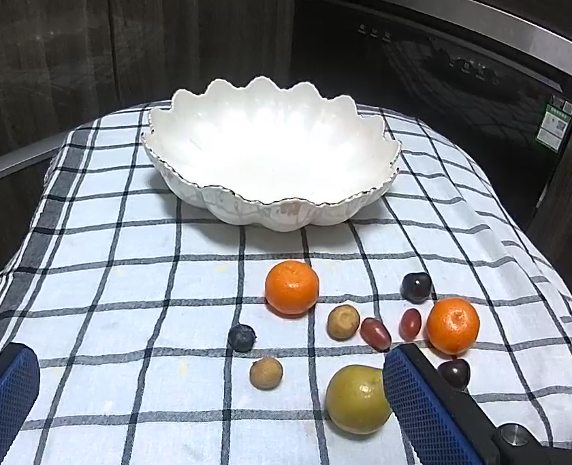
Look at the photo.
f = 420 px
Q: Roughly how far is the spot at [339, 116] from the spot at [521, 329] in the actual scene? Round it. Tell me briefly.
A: About 34 centimetres apart.
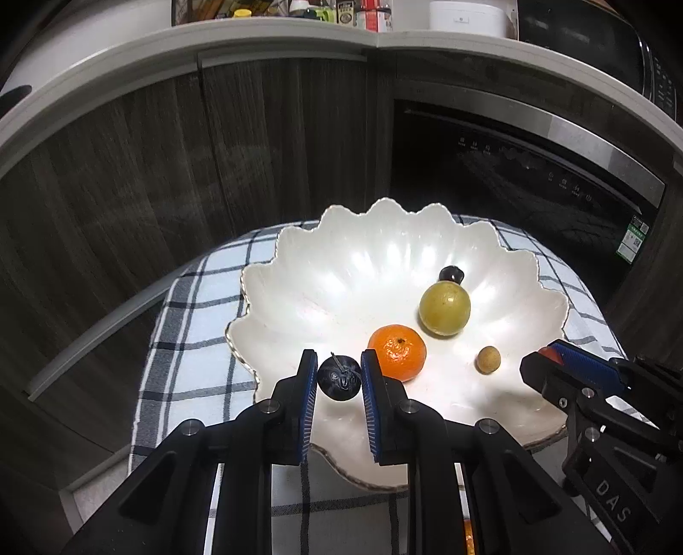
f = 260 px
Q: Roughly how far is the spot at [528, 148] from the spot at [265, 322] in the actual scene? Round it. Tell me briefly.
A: About 50 centimetres apart.
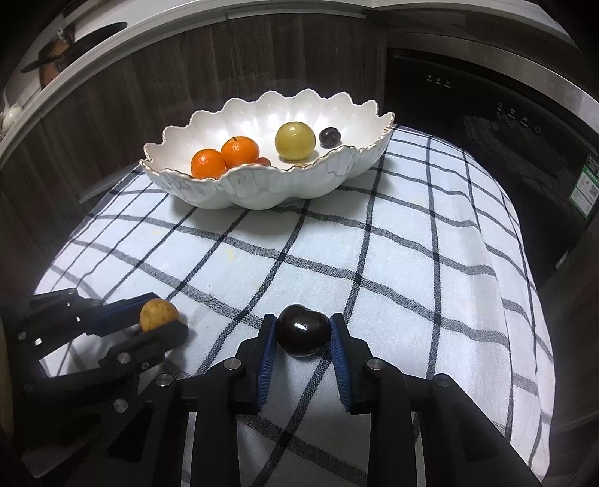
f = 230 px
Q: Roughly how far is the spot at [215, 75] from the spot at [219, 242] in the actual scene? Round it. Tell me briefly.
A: About 50 centimetres apart.
